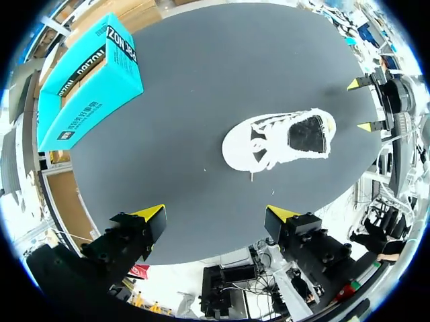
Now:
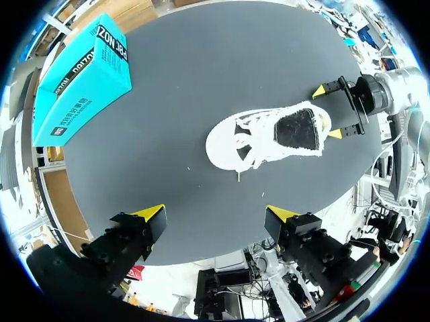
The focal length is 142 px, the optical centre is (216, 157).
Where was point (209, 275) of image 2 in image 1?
[214, 272]
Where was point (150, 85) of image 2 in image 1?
[163, 88]
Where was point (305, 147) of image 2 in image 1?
[314, 151]
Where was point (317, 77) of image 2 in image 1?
[321, 78]
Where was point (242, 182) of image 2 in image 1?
[255, 182]
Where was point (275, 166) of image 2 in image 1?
[286, 167]
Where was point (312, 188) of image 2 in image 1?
[317, 185]
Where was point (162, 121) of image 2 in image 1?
[177, 125]
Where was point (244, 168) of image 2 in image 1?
[258, 169]
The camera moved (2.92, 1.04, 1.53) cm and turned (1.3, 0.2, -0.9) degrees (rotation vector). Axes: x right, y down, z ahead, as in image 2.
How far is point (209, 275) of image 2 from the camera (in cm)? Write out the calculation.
Match in image 1: (214, 272)
Lens distortion: too large to triangulate
Depth ≈ 100.5 cm
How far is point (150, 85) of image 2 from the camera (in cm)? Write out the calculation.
Match in image 1: (163, 88)
Lens distortion: too large to triangulate
Depth ≈ 26.2 cm
